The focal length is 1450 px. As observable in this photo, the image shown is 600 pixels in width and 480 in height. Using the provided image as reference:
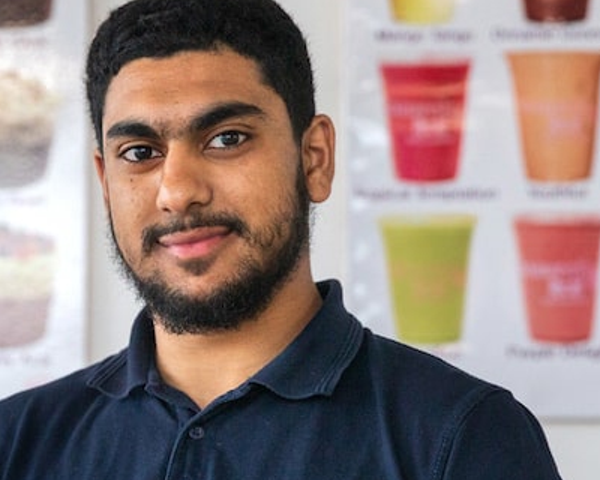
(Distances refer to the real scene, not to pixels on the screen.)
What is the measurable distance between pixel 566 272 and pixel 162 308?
3.21 feet

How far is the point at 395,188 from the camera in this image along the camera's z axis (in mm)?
2023

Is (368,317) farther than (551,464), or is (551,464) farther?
(368,317)

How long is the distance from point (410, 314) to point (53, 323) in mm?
493

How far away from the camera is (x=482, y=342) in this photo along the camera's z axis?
6.61 feet

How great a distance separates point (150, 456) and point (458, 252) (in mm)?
926

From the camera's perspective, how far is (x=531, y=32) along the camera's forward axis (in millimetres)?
2052

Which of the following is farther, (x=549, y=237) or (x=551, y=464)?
(x=549, y=237)

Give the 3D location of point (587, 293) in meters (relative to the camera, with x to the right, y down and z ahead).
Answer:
(0.40, 0.07, 2.03)

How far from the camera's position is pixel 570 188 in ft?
6.70

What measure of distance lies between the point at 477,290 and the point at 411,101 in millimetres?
278

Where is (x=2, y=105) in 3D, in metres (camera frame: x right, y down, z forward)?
(-0.42, -0.19, 2.01)

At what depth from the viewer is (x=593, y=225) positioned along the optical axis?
204 centimetres

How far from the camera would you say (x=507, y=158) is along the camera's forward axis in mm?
2040

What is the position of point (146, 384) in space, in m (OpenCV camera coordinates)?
(-0.13, 0.12, 1.22)

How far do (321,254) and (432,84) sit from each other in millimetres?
282

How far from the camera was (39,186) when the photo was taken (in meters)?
2.00

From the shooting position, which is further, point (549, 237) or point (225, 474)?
point (549, 237)

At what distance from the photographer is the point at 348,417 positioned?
116 centimetres

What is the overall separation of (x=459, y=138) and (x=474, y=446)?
0.98m

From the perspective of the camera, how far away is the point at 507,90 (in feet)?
6.72
